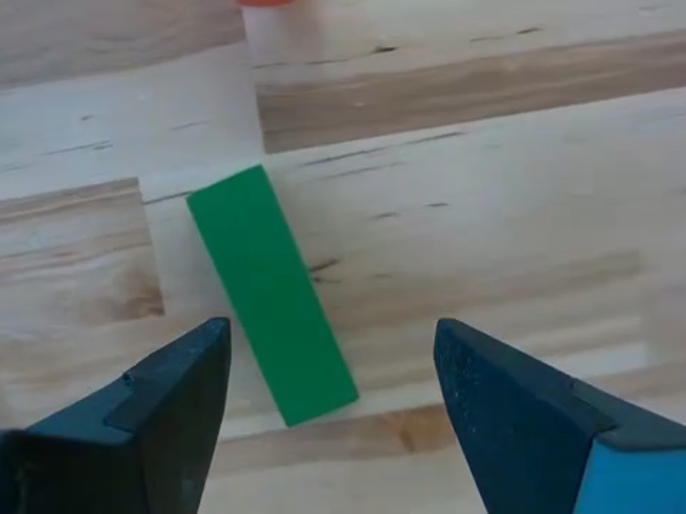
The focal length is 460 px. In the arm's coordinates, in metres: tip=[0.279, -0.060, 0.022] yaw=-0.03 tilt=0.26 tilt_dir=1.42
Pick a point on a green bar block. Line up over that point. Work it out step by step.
Green bar block: at (273, 297)
Going straight down, the gripper lands at: (331, 318)
Error right in the image ≈ -0.017 m
Error up in the image ≈ 0.006 m
Image right, in the arm's axes = (cos(yaw), sin(yaw)) = (cos(-0.03), sin(-0.03)) = (1.000, -0.030)
Image up, in the arm's axes = (-sin(yaw), cos(yaw)) = (0.030, 1.000)
Move = error right · image right + error up · image up = -0.017 · (1.000, -0.030) + 0.006 · (0.030, 1.000) = (-0.017, 0.007) m
Goal = tip + move = (0.279, -0.060) + (-0.017, 0.007) = (0.262, -0.053) m
Length of the move = √((-0.017)² + 0.007²) = 0.018 m
Lined up already (within 0.02 m)? 0.018 < 0.02, so yes
